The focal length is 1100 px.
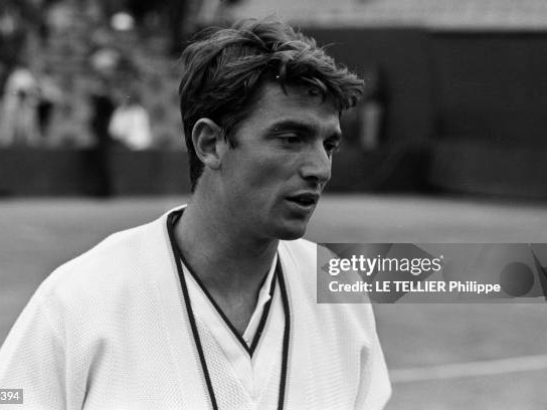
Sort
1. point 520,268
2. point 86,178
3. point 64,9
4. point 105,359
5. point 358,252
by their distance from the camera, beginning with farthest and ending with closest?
point 64,9 → point 86,178 → point 520,268 → point 358,252 → point 105,359

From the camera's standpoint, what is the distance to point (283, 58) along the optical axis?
2.36 m

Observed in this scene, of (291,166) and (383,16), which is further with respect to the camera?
(383,16)

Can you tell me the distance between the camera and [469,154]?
2302 centimetres

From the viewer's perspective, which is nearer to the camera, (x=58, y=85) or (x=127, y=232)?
(x=127, y=232)

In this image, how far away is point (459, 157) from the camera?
76.4ft

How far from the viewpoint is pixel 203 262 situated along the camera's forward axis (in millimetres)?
2524

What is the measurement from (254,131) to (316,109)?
14 cm

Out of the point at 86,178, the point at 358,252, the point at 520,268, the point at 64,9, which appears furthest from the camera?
the point at 64,9

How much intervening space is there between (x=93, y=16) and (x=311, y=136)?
2197cm

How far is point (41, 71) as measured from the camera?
22.2 meters

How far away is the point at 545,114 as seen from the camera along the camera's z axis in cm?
2288

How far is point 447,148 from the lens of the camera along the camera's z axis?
2354cm

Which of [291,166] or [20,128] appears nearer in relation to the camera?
[291,166]

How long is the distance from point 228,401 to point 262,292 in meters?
0.28

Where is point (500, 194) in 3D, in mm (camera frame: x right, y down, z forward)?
(4603, -214, 22364)

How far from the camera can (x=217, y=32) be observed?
2.51m

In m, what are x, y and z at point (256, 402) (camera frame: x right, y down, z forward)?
(-0.04, 0.43, 2.41)

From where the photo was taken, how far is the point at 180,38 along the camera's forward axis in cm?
2459

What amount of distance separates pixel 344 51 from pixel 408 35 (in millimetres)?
1558

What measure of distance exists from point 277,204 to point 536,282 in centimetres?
206

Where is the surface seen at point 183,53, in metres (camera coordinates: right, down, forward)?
(-0.21, -0.36, 2.61)

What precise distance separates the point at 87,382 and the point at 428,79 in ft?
78.7
